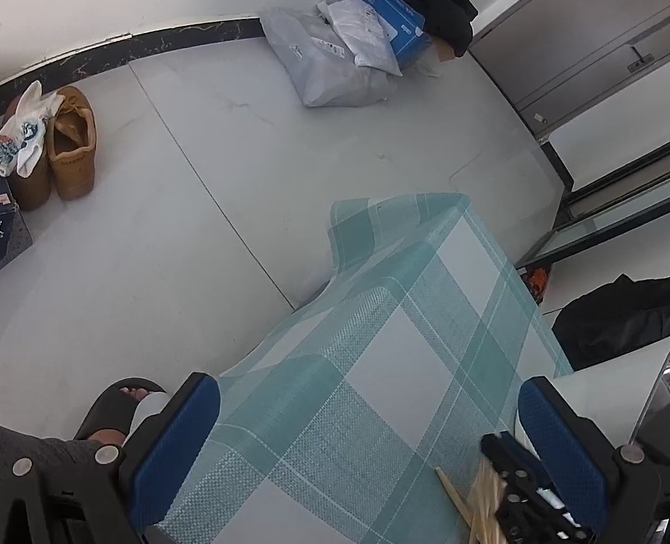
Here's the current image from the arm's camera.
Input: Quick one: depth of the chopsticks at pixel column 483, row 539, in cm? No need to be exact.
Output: 20
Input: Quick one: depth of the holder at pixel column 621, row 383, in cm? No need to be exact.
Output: 20
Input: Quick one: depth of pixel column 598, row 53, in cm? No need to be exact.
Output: 147
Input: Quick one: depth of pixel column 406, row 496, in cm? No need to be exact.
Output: 20
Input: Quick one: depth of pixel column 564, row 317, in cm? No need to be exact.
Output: 68
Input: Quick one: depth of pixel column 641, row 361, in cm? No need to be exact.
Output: 20
